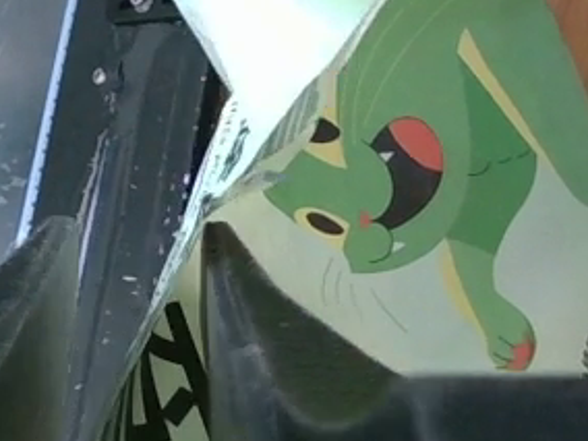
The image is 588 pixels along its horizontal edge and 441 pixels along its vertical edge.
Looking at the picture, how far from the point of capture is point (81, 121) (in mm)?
450

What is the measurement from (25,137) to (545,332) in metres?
0.369

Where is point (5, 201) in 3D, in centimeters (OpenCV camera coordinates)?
(-17.9, -1.1, 48.3)

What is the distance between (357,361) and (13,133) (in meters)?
0.447

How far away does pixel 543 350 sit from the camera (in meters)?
0.195

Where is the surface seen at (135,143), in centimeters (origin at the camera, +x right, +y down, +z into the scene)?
(-8.4, -4.1, 42.2)

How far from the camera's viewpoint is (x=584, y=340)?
20.4 centimetres

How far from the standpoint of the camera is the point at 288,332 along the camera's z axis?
0.312 ft

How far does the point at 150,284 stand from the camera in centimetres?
40.3

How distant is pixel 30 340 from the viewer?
0.307 ft

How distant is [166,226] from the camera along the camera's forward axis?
0.403m

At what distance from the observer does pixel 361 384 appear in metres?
0.080

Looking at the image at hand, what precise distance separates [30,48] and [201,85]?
15.9 cm

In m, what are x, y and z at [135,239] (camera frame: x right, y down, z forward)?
(-0.082, 0.010, 0.412)

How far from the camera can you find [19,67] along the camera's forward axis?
50.0 cm

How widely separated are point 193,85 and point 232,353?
331 mm
